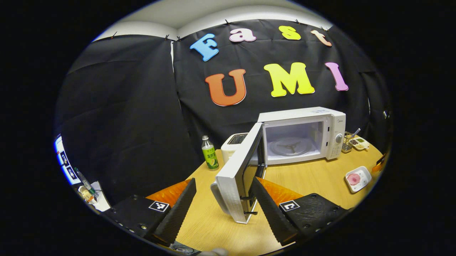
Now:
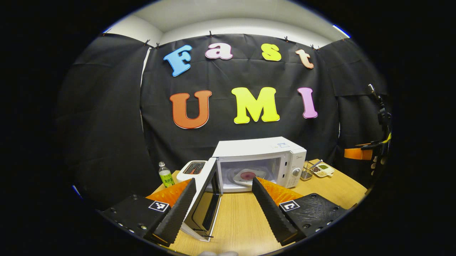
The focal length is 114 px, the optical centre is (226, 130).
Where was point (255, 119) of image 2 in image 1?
[292, 92]
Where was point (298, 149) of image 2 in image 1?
[338, 113]
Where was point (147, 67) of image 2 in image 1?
[176, 58]
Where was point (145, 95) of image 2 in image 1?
[180, 81]
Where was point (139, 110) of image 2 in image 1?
[176, 95]
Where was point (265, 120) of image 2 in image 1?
[301, 92]
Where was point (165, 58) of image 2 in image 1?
[191, 47]
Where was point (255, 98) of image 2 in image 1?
[288, 72]
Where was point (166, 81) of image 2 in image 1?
[198, 66]
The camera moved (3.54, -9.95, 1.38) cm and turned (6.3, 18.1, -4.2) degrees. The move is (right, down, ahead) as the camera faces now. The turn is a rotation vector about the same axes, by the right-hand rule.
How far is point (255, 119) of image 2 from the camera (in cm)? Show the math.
In image 1: (292, 92)
Lens distortion: too large to triangulate
Estimated depth ≈ 77.2 cm
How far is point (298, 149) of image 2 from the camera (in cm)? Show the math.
In image 1: (338, 113)
Lens distortion: too large to triangulate
Estimated depth ≈ 39.7 cm
